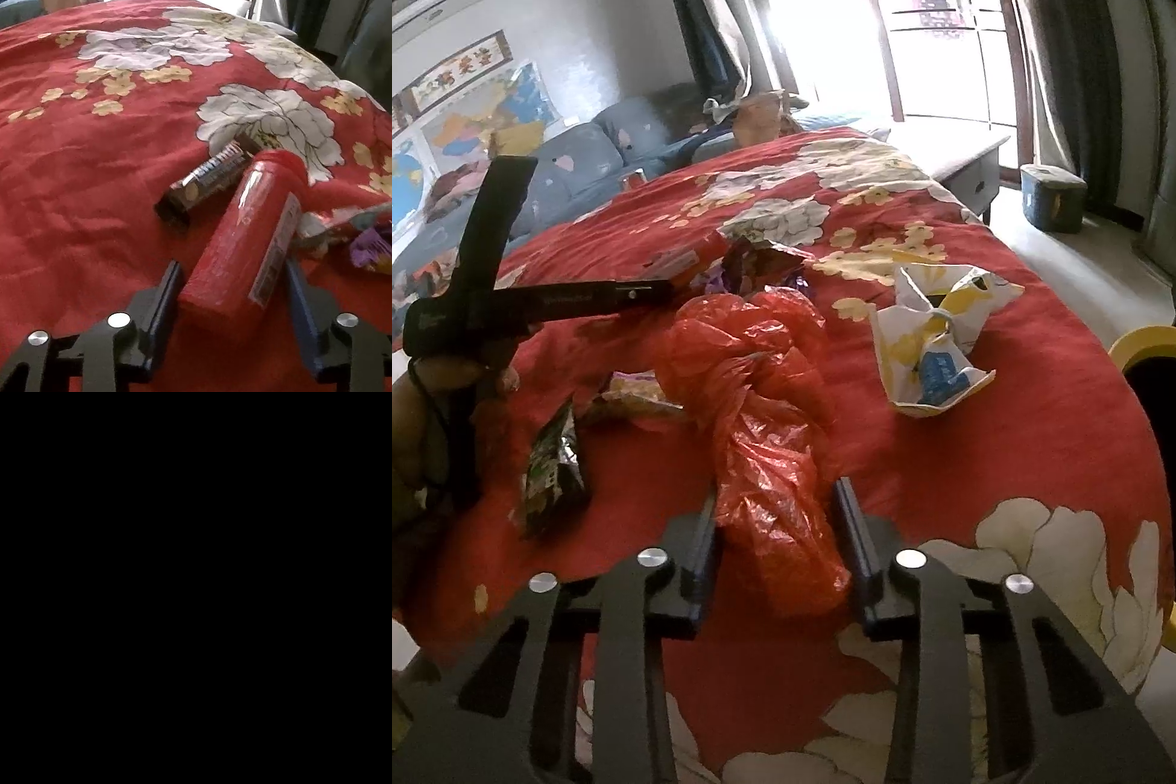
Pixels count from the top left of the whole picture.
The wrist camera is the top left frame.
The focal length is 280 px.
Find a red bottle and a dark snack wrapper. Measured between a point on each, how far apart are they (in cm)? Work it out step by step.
Red bottle: at (246, 235), depth ≈ 11.0 cm
Dark snack wrapper: at (205, 181), depth ≈ 13.8 cm
Difference across the image ≈ 3.0 cm
Depth difference = 13.8 - 11.0 = 2.8 cm
Straight-line distance = √(difference across the image² + depth difference²) = √(3.0² + 2.8²) = 4.1 cm
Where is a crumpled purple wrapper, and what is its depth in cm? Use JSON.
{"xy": [389, 240], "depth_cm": 12.5}
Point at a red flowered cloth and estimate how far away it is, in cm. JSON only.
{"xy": [26, 185], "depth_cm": 12.3}
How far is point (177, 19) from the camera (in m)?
0.323
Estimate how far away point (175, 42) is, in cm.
27.0
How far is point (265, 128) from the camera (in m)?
0.188
